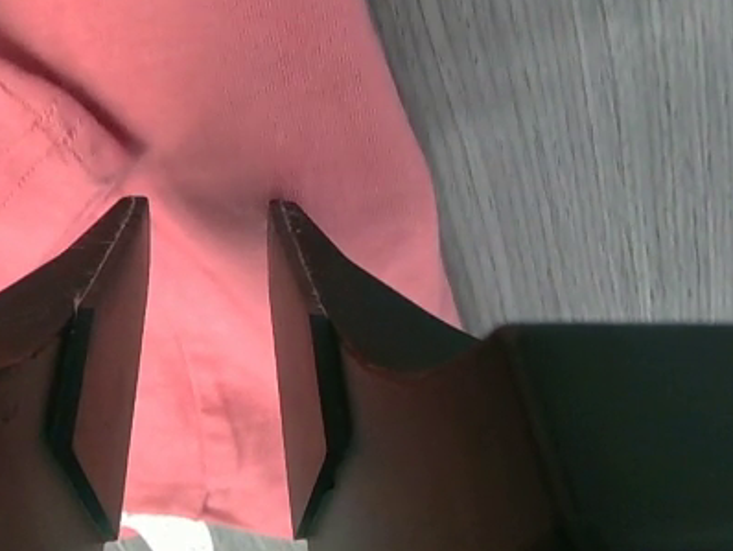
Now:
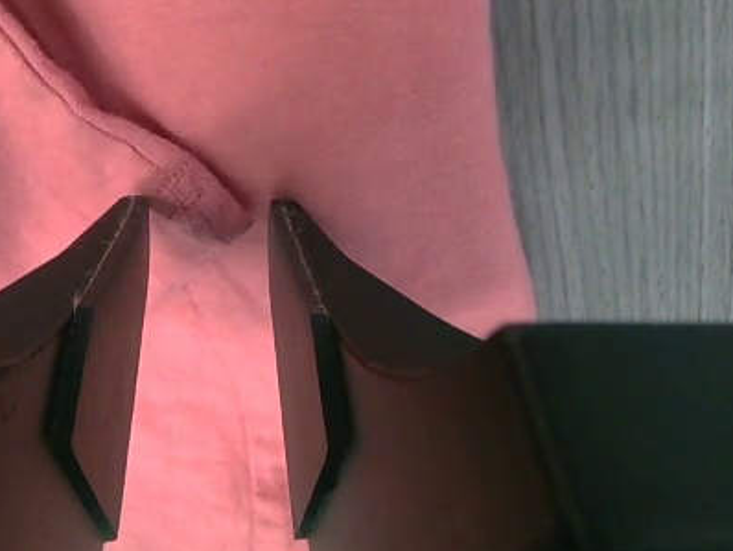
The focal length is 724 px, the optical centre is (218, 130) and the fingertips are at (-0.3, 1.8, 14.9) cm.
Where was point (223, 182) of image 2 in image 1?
[101, 121]
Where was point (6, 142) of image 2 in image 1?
out of view
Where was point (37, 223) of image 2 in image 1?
out of view
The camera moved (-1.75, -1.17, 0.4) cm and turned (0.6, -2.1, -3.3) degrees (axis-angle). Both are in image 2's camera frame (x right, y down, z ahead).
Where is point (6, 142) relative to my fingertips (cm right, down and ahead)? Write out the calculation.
Same point in image 1: out of view, so can't triangulate
Depth by eye ≈ 15.8 cm
Right of the camera = (x - centre x) * depth / focal length = (6 - 218) * 15.8 / 724 = -4.6 cm
Down from the camera = (y - centre y) * depth / focal length = (142 - 130) * 15.8 / 724 = 0.3 cm
Offset = (right, down, depth) - fingertips = (-4.6, 0.3, 15.8) - (-0.3, 1.8, 14.9) = (-4.3, -1.5, 0.9) cm
Is that point where the fingertips would close? no
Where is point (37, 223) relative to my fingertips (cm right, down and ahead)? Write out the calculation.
Same point in image 1: out of view, so can't triangulate
Depth by eye ≈ 16.7 cm
Right of the camera = (x - centre x) * depth / focal length = (37 - 218) * 16.7 / 724 = -4.2 cm
Down from the camera = (y - centre y) * depth / focal length = (223 - 130) * 16.7 / 724 = 2.1 cm
Offset = (right, down, depth) - fingertips = (-4.2, 2.1, 16.7) - (-0.3, 1.8, 14.9) = (-3.9, 0.3, 1.8) cm
Is that point where the fingertips would close? maybe
